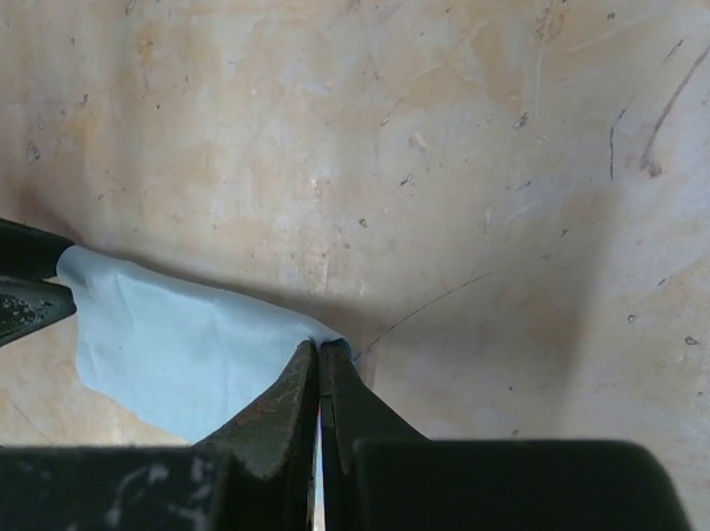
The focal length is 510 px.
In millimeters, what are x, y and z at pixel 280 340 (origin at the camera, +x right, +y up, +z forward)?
(-24, -24, 160)

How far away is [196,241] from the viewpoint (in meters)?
0.182

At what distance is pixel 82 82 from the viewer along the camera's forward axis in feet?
0.647

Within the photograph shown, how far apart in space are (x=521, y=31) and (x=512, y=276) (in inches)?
2.33

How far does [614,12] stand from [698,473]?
10.7cm

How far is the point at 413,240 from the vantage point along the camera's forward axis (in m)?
0.144

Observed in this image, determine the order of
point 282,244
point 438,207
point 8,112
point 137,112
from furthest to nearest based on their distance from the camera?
point 8,112
point 137,112
point 282,244
point 438,207

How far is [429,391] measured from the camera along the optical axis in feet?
0.487

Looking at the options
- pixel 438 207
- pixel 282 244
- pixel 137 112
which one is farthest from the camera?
pixel 137 112

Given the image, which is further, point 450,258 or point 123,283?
point 123,283

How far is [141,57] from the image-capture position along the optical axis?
0.595ft

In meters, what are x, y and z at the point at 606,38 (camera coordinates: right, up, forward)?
(0.056, 0.051, 0.116)

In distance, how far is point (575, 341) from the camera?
128 millimetres

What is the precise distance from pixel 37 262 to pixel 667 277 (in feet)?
0.713

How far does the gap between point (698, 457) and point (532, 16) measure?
0.110 meters

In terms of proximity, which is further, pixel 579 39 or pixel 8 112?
pixel 8 112

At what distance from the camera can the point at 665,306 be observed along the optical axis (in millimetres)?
118

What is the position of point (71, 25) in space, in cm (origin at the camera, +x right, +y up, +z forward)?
(-11.1, 9.4, 19.6)

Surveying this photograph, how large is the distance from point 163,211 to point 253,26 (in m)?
0.073

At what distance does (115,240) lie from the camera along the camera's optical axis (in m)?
0.202

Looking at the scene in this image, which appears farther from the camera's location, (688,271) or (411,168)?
(411,168)

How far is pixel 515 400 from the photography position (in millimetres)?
137

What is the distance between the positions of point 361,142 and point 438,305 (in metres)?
0.051
